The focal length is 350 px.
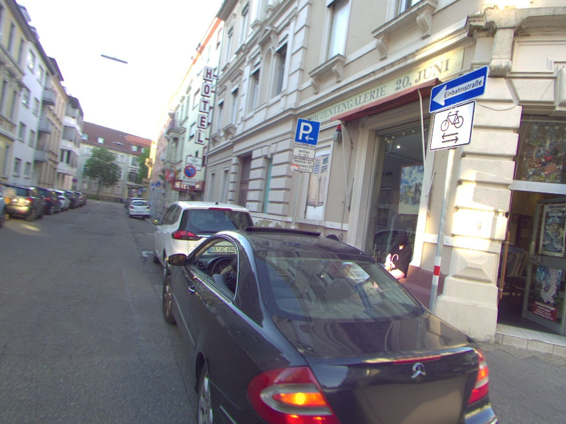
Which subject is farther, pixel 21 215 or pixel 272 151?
pixel 21 215

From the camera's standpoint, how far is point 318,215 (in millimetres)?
9560

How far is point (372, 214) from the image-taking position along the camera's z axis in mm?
8079

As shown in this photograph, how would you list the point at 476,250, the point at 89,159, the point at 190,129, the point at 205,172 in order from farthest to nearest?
1. the point at 89,159
2. the point at 190,129
3. the point at 205,172
4. the point at 476,250

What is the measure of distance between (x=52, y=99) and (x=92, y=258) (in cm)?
3250

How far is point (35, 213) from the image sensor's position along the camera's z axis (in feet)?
54.0

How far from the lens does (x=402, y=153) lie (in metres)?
9.57

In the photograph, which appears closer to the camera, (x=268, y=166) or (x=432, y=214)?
(x=432, y=214)

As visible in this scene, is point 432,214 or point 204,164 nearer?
point 432,214

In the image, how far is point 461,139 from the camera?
11.7 ft

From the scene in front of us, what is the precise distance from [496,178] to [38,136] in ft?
134

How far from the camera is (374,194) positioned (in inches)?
317

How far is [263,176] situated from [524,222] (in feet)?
32.8

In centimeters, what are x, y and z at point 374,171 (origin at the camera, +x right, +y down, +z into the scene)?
(211, -90, 789)

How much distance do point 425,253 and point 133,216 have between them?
2872 centimetres

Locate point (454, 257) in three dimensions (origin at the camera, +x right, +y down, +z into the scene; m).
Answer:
(2.69, 0.68, 5.31)

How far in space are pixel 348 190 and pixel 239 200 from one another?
9.11 m

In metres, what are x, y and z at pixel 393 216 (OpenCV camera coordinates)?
(2.62, 0.10, 8.14)

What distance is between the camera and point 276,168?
11.9 meters

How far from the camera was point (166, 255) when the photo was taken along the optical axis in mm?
6616

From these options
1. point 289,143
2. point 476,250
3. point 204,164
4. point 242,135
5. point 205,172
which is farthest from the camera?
point 204,164

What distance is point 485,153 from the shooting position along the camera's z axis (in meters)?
5.16

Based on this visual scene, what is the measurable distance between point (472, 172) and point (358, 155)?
309cm
